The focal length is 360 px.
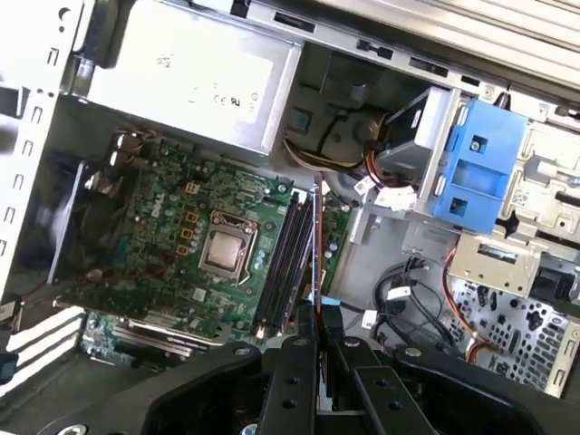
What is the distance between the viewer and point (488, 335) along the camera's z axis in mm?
340

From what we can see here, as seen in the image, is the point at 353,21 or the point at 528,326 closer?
the point at 353,21

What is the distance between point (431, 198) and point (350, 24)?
0.415 ft

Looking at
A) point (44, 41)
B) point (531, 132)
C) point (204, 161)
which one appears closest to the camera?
point (44, 41)

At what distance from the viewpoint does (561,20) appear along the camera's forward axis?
0.738 ft

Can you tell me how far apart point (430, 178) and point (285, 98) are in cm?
11.1

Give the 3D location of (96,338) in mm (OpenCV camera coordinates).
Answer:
(-216, 130, 394)

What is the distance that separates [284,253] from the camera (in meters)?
0.385

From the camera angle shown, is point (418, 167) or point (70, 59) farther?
point (418, 167)

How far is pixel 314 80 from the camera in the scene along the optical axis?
344 millimetres

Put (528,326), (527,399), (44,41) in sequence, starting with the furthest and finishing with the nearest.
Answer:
(528,326)
(44,41)
(527,399)

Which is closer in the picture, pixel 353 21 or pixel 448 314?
pixel 353 21

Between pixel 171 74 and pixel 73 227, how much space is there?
130mm

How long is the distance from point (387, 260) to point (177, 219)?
0.240m

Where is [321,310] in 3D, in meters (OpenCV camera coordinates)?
(0.014, 0.039, 0.158)

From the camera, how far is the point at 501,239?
24.9cm

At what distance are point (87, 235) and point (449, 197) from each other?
0.271m

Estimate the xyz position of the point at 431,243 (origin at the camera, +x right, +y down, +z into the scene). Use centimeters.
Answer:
(13.9, 2.2, 35.1)

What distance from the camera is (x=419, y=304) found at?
380 mm

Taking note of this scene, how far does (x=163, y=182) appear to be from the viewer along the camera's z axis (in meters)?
0.385

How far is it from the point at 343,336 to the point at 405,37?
0.194 m

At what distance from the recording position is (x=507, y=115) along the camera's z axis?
0.234m

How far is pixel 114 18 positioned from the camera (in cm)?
23.2
